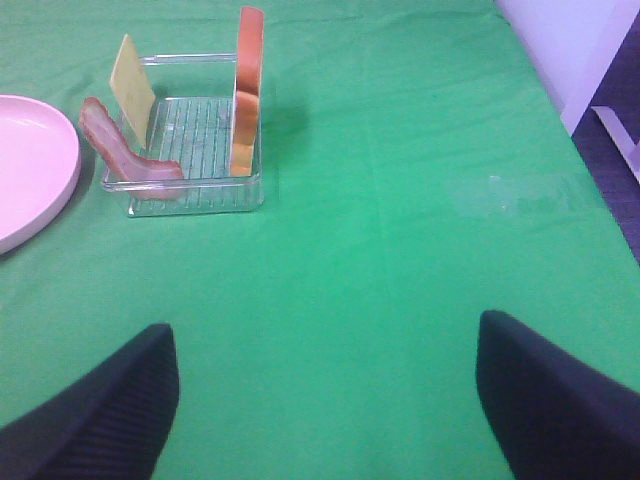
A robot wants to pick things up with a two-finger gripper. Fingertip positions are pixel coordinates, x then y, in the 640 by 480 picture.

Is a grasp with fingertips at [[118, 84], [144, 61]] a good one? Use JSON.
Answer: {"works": false, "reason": "finger_hits_object"}

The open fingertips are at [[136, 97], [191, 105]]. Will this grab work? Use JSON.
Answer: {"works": false, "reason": "misses"}

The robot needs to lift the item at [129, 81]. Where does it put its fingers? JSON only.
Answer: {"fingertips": [[97, 97], [159, 67]]}

